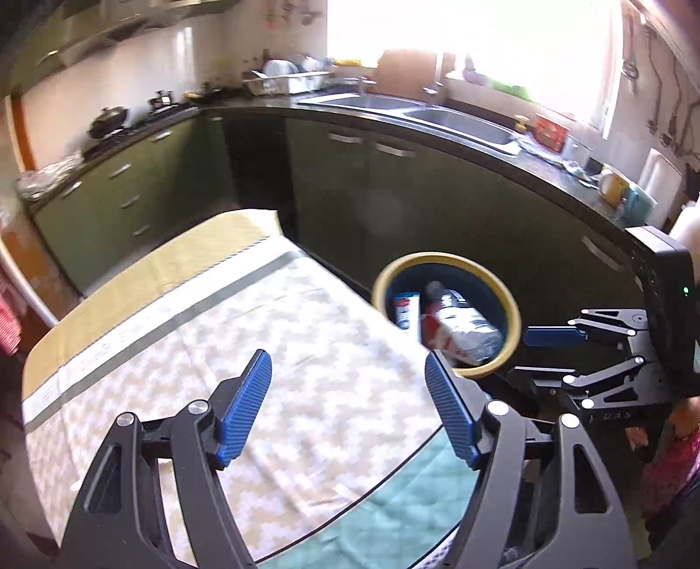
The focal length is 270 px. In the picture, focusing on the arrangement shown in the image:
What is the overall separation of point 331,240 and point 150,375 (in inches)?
38.36

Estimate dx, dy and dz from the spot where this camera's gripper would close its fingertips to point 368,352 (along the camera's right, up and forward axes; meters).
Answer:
(0.022, -0.034, 0.143)

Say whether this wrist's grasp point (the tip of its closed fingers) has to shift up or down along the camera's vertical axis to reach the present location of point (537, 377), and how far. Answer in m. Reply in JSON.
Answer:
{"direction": "down", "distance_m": 0.029}

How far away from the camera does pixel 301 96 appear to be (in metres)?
1.017

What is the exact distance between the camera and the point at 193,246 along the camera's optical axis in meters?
0.391

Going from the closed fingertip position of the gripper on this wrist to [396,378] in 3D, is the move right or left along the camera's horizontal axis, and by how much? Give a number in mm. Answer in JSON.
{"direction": "right", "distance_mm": 49}

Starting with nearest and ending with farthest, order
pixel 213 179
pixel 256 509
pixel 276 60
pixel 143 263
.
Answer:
pixel 256 509 < pixel 143 263 < pixel 276 60 < pixel 213 179

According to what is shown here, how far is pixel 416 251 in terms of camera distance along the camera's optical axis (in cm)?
84.3

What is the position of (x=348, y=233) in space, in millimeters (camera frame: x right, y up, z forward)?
(4, 210, 1039)

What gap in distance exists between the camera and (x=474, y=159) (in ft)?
1.738

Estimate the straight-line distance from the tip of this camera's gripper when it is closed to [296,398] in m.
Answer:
0.138

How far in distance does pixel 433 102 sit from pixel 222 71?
1.751m

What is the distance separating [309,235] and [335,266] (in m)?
0.193

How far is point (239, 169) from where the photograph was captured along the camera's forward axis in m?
1.345

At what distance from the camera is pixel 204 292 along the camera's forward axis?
0.327 metres

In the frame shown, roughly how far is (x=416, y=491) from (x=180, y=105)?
2.098 meters

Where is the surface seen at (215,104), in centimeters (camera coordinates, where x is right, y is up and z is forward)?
(-81.2, 112.1, 122.0)

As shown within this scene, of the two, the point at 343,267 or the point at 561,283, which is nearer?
the point at 561,283

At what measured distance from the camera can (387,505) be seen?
170mm

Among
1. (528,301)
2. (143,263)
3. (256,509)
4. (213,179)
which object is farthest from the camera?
(213,179)

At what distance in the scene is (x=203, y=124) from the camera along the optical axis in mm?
1307

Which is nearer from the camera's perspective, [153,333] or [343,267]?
[153,333]

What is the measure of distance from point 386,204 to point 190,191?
1.430 metres

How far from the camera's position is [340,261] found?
3.920ft

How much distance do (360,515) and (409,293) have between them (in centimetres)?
34.0

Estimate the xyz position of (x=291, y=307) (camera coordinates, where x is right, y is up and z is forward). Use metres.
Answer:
(-0.066, -0.024, 0.312)

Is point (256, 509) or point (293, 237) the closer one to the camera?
point (256, 509)
